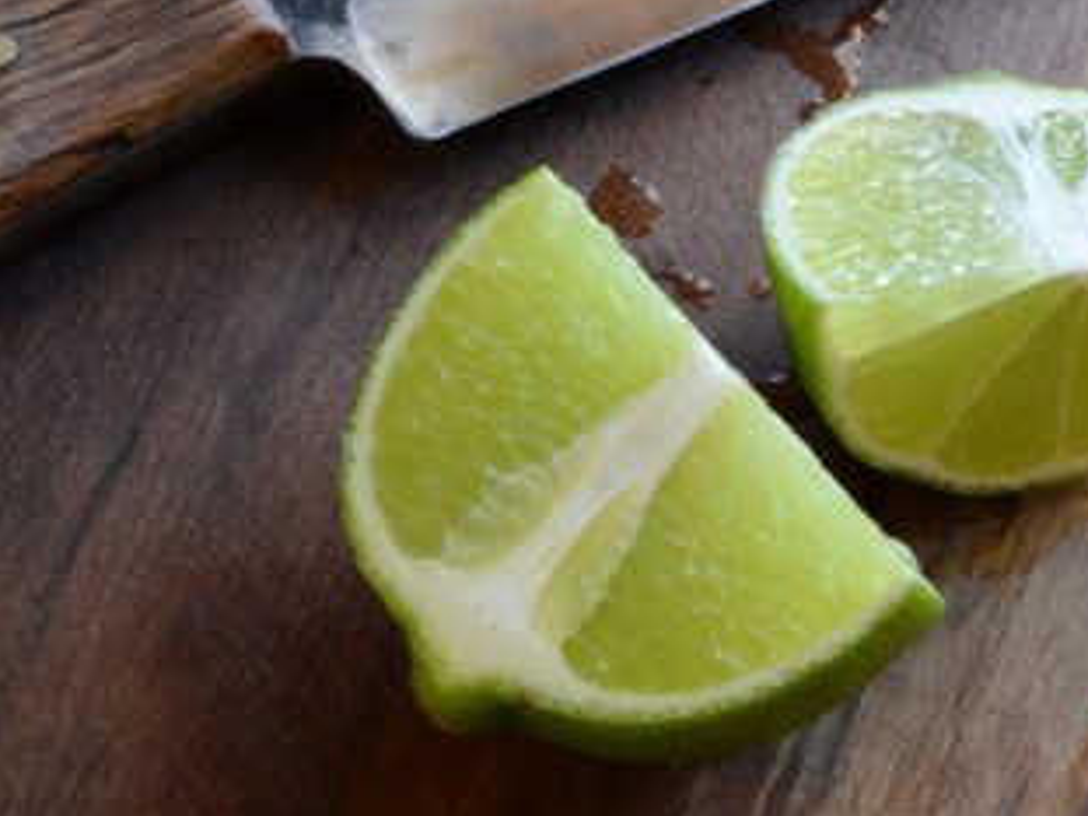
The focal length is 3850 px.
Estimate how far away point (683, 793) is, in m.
0.34
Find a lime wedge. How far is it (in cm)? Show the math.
Pixel: (599, 509)
Edge pixels: (404, 306), (809, 712)
Apparent size = sqrt((809 - 404)**2 + (712 - 306)**2) = 573 px
Real size ~ 5.0 cm
Depth = focal length * real size / apparent size = 3850 * 5.0 / 573 = 33.6 cm
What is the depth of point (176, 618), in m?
0.35
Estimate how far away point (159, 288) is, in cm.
36.9
